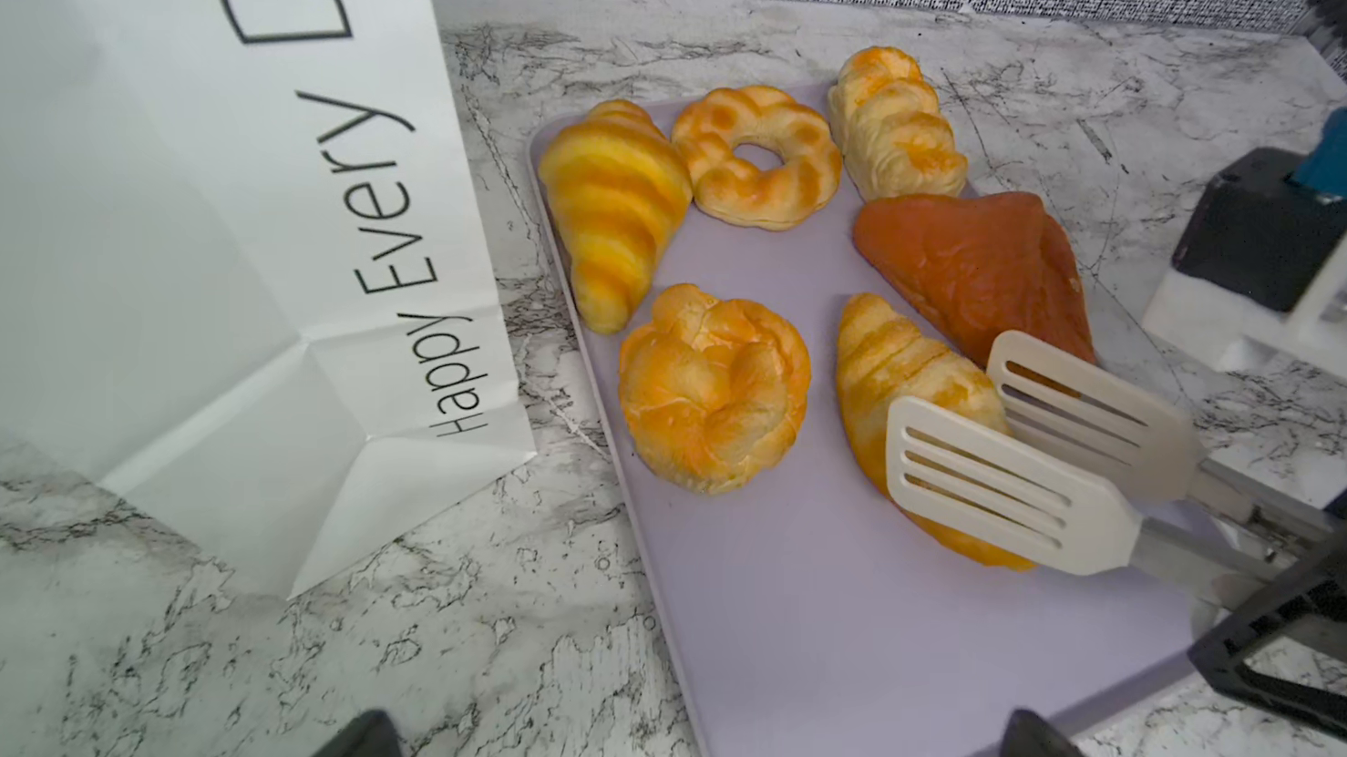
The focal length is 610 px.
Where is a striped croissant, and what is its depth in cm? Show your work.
Location: (611, 215)
Endpoints: (555, 234), (691, 192)
Apparent size = sqrt((691 - 555)^2 + (234 - 192)^2) = 142 px
Physical size: about 7.7 cm
Depth = focal length * physical size / apparent size = 610 * 7.7 / 142 = 33.1 cm
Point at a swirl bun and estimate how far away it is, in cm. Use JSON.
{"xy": [712, 390], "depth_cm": 25.4}
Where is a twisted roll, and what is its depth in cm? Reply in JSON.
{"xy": [896, 124], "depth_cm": 35.6}
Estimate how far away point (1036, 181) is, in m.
0.422
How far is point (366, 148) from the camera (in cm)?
13.9
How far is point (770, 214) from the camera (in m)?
0.352
